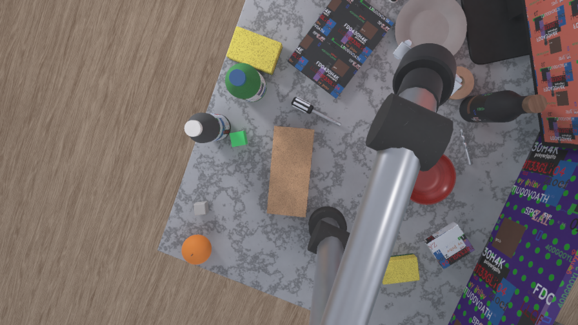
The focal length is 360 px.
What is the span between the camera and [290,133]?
2.692 feet

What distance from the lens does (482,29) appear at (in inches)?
31.01

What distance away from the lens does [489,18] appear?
2.573 ft

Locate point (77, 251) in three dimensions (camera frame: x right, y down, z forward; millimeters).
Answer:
(-1097, 461, 1876)

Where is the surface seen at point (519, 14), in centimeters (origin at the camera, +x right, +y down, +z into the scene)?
(47.7, -30.6, 74.7)

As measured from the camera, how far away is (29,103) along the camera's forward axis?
1802 mm

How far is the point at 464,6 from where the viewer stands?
784 millimetres

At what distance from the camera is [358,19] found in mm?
795

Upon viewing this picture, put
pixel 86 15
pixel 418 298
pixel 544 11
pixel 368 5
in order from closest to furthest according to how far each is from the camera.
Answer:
pixel 544 11 < pixel 368 5 < pixel 418 298 < pixel 86 15

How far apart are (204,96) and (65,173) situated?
0.82 meters

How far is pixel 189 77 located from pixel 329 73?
1.12 meters

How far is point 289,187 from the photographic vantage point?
0.83 m

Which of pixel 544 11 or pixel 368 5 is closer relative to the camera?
pixel 544 11

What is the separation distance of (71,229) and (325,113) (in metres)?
1.65

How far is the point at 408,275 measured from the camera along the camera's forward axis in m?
0.83

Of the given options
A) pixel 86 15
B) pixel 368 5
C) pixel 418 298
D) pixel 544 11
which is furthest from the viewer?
pixel 86 15

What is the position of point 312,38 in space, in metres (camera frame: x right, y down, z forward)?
(0.052, -0.277, 0.804)

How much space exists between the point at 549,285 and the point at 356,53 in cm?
57.5

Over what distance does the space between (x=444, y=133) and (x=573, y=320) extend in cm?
203.7

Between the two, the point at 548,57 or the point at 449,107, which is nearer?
the point at 548,57

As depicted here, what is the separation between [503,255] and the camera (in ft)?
2.54

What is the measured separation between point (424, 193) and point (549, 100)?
11.84 inches

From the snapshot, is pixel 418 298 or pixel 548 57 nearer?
pixel 548 57
